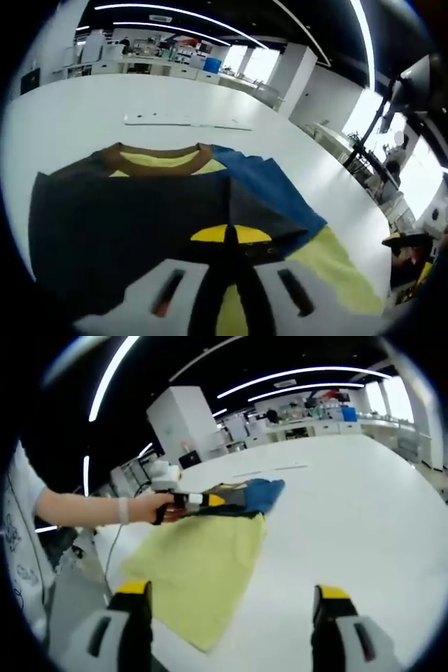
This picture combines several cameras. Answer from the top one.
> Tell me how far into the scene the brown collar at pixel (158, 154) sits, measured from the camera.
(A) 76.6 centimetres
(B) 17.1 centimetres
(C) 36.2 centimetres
B
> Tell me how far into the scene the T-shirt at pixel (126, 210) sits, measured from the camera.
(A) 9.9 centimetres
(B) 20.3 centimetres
A
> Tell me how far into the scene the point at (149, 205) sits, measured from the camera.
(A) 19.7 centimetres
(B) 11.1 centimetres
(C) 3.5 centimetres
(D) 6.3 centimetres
B
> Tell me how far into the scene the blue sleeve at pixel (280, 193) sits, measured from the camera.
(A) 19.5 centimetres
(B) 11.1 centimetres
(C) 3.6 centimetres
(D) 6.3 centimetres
A
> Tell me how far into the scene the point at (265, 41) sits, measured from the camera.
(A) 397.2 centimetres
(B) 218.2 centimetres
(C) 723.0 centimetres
A
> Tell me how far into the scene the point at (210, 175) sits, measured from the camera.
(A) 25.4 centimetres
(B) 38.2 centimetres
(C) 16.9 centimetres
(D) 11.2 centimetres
C
